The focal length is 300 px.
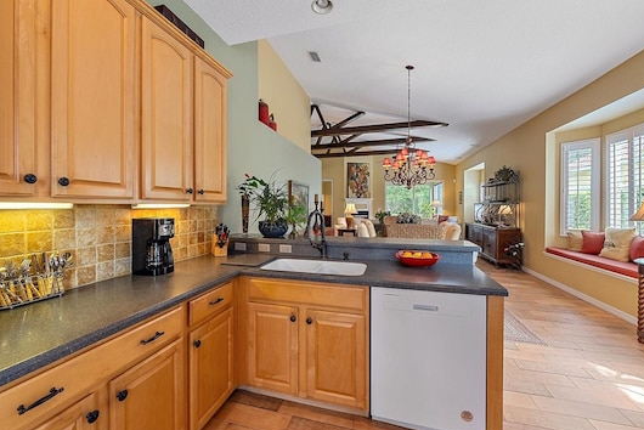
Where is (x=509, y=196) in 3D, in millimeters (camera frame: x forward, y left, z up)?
(6298, -3830, 406)

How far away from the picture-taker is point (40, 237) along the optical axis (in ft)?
4.36

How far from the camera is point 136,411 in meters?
1.22

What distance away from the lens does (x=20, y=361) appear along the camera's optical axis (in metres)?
0.81

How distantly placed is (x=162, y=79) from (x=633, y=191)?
5564 mm

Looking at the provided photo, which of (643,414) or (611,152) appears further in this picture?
(611,152)

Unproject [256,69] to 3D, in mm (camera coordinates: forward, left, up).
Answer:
(3284, 740, 1644)

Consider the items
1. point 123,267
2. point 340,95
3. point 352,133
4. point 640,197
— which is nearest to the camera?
point 123,267

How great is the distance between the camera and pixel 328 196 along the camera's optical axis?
1109cm

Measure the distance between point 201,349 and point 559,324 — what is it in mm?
3707

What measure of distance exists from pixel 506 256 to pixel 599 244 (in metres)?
1.64

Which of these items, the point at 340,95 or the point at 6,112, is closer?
the point at 6,112

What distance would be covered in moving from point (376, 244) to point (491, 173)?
641 cm

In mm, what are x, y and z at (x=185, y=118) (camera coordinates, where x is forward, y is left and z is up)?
(1752, 827, 585)

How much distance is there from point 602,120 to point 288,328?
531cm

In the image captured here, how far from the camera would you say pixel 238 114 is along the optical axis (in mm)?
2887

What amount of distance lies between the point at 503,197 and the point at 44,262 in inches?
286

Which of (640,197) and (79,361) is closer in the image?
(79,361)

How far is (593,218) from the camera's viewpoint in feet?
15.6

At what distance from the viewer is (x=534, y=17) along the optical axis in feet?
8.61

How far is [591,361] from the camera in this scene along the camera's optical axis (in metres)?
2.65

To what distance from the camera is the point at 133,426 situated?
1209 millimetres

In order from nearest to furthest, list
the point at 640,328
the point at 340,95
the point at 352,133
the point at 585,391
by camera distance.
the point at 585,391 < the point at 640,328 < the point at 340,95 < the point at 352,133
